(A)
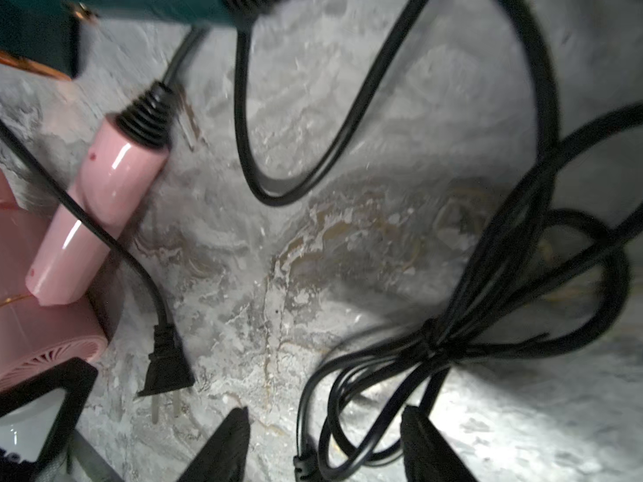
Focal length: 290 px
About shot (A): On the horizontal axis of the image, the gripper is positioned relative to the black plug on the right.
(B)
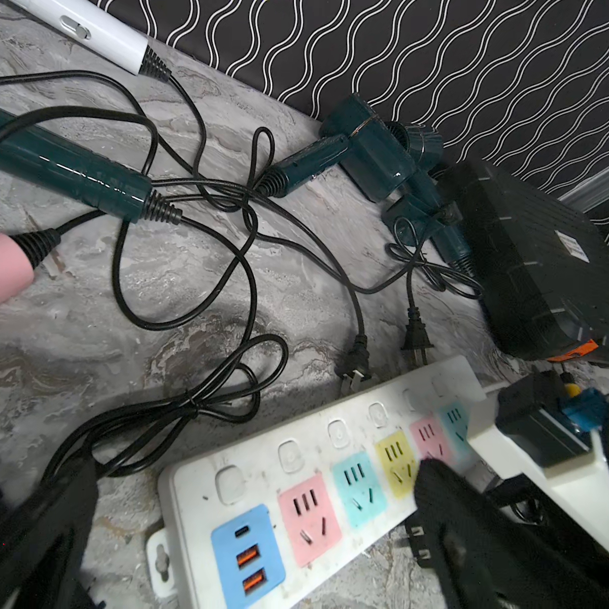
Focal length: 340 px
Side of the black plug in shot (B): right.
